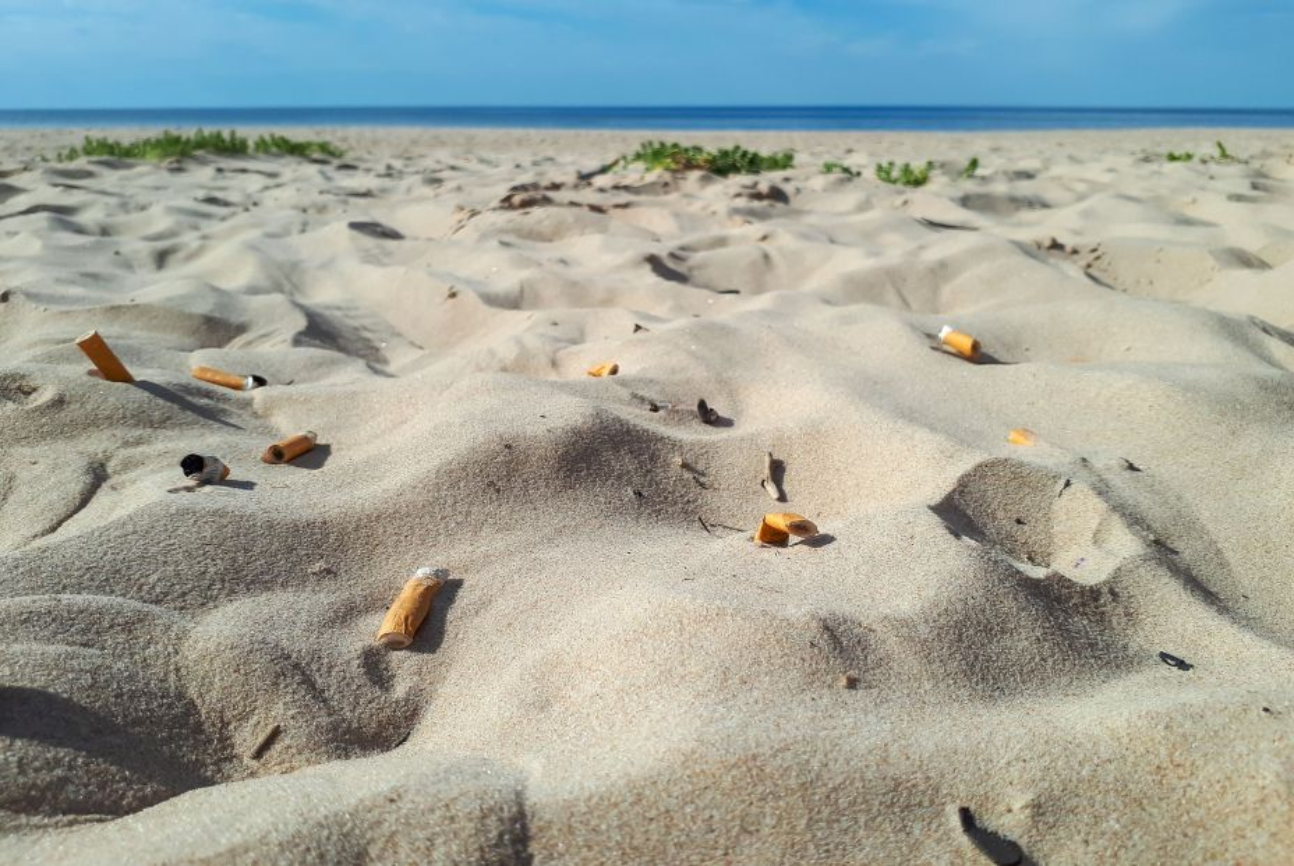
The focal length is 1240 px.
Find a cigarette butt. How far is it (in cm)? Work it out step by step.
Pixel: (409, 610)
Edge pixels: (386, 647), (434, 571)
Size in pixels = √((434 − 386)² + (647 − 571)²) = 90 px
True size ≈ 2.5 cm
Depth = focal length × true size ÷ size in pixels = 1240 × 2.5 ÷ 90 = 34.4 cm
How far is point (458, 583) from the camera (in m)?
0.362
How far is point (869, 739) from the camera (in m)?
0.285
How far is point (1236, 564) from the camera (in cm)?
37.3
